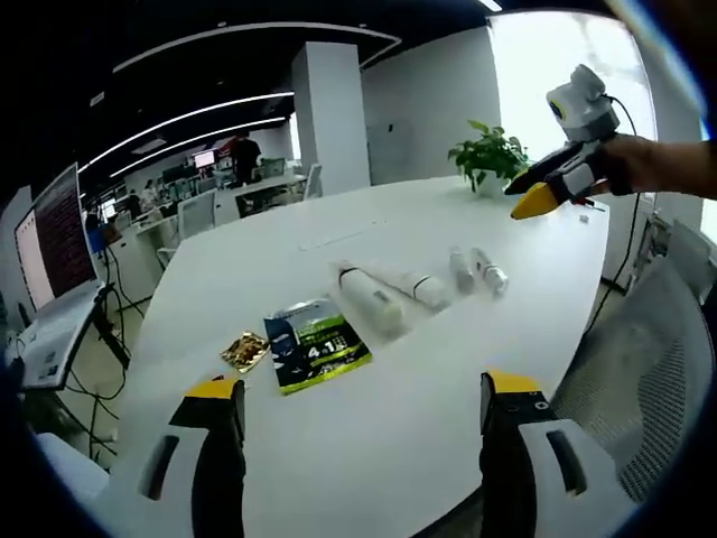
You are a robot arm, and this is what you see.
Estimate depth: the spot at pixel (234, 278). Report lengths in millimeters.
487
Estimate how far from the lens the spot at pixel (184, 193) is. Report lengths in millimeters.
3930
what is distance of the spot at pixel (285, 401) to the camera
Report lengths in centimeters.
22.5
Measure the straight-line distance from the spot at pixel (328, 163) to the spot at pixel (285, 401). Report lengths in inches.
118.5
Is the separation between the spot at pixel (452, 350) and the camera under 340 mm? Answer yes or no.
yes
